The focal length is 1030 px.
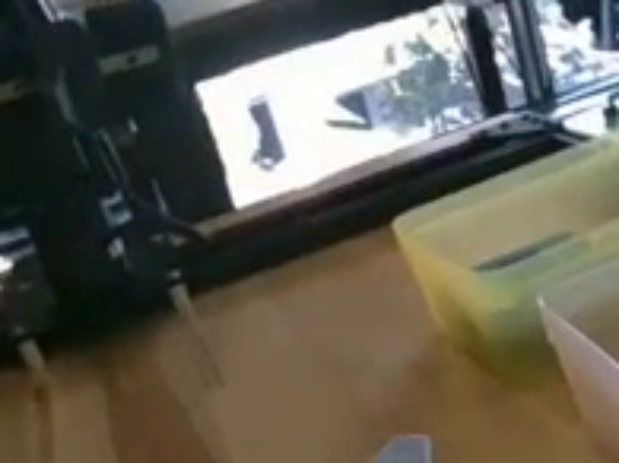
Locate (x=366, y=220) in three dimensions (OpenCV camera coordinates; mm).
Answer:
(46, -8, 788)

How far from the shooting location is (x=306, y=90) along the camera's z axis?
9.675 ft

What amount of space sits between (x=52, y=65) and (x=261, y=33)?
1.889 feet

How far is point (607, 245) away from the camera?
480mm

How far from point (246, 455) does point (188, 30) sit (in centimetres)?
68.7

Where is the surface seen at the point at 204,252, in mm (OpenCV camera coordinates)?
(-75, 16, 785)

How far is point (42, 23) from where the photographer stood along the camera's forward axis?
581 mm

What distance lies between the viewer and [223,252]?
775 mm

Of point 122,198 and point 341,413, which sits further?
point 122,198

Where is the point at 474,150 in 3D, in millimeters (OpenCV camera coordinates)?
(138, -67, 847)

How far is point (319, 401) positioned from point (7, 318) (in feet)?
0.95

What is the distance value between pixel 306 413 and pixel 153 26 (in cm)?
23.1

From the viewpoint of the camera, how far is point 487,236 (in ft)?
1.92

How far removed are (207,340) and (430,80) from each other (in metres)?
2.42

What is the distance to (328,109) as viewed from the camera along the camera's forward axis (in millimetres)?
2975

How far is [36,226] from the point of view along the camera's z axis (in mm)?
733

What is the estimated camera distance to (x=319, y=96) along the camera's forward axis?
295.8cm

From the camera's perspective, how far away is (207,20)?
111.9cm

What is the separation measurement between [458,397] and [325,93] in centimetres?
249.9
